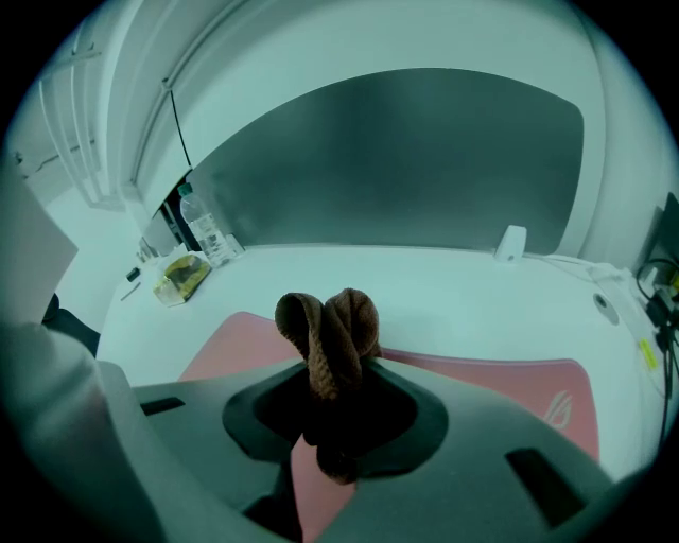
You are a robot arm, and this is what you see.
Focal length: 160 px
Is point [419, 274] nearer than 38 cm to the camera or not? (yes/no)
yes
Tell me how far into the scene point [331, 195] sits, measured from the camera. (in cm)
23.6
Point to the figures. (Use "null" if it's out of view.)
null
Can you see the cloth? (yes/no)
yes
